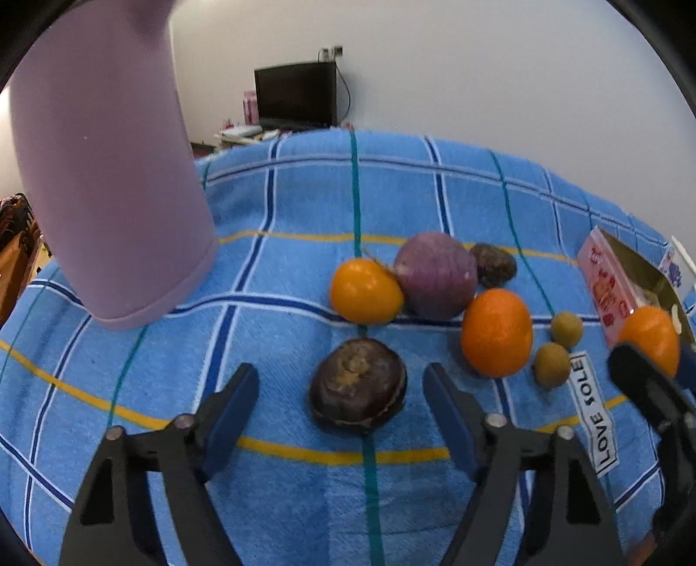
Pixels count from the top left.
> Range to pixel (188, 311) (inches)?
~6 in.
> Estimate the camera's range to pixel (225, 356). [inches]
~5 in.
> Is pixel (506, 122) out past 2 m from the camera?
No.
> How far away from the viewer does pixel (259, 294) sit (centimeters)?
~15 cm.
